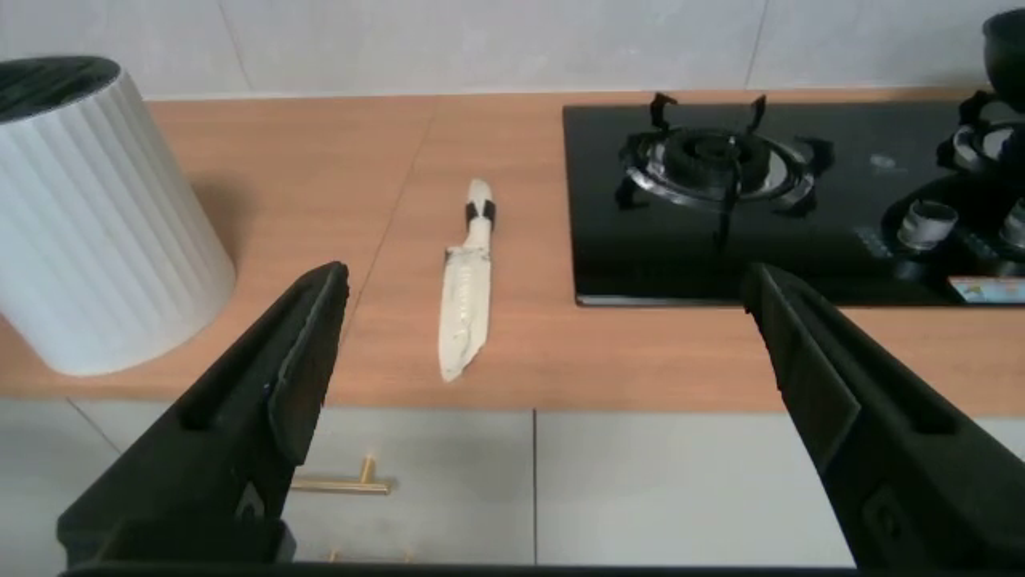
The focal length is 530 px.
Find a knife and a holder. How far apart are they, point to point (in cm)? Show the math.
Knife: at (466, 281), depth ≈ 46.6 cm
Holder: at (96, 209), depth ≈ 35.9 cm
Offset in the image plane ≈ 25.1 cm
Depth offset = 46.6 - 35.9 = 10.7 cm
Straight-line distance = √(offset in the image plane² + depth offset²) = √(25.1² + 10.7²) = 27.3 cm
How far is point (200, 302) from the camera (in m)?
0.45
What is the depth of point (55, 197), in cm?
33.9
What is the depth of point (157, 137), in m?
0.40
